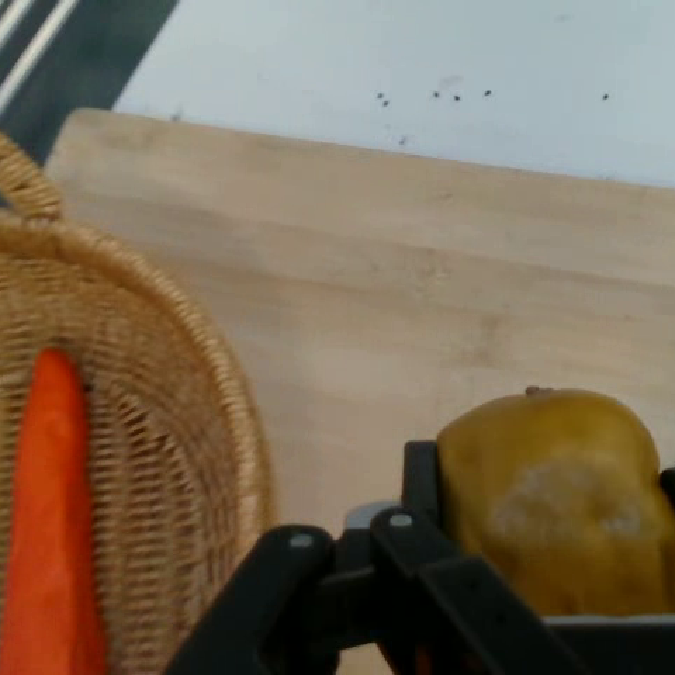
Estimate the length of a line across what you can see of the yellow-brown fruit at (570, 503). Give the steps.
Actual size: about 4.1 cm
Endpoints: (446, 516), (663, 494)
Apparent size = sqrt((663 - 446)^2 + (516 - 494)^2) = 218 px
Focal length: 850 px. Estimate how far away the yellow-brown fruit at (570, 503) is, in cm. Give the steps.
Distance = focal length * actual size / apparent size = 850 * 4.1 / 218 = 16.0 cm
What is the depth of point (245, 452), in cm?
29.3
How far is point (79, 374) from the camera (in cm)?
36.2
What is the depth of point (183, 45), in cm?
46.7
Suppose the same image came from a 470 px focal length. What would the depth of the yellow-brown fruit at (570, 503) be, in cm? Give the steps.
Distance = focal length * actual size / apparent size = 470 * 4.1 / 218 = 8.8 cm
